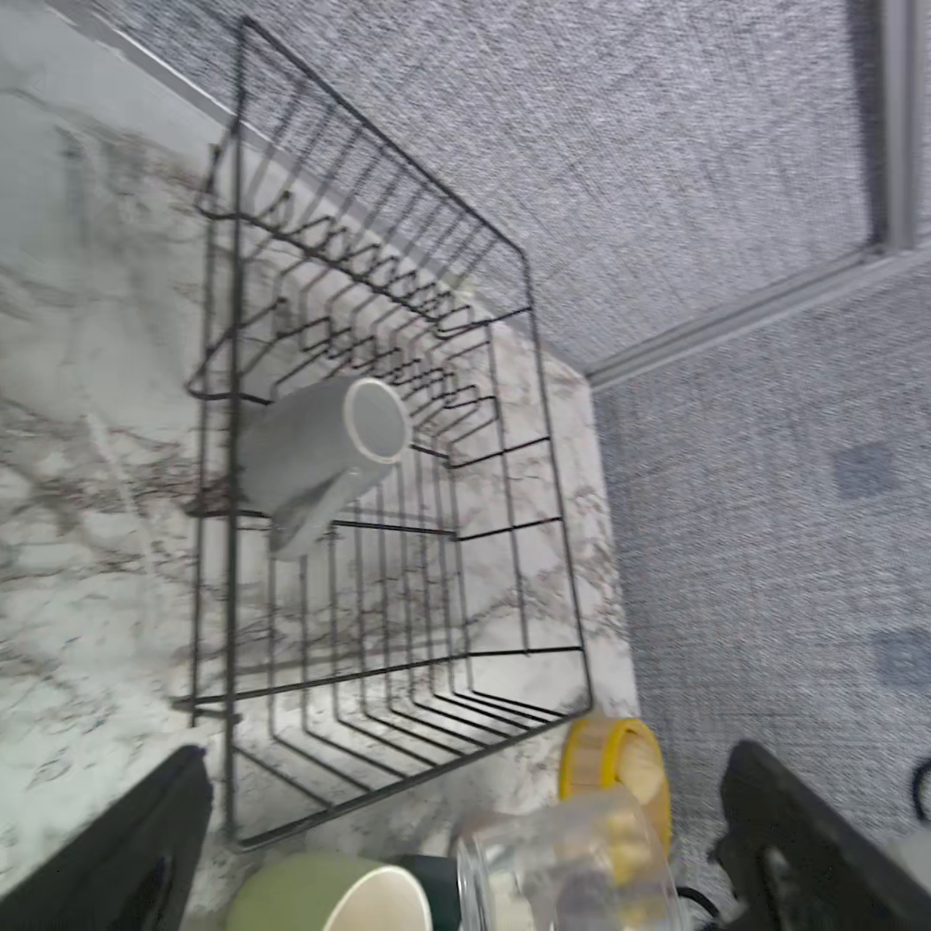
Operator: If you read the photo like a line of English text, does the pale yellow-green mug near 313,890 come after or before the middle?
(A) before (B) after
Robot: A
Operator: Of the two sideways gaps around the pale yellow-green mug near 313,890, is the gap to the left border the larger one?
(A) yes (B) no
Robot: B
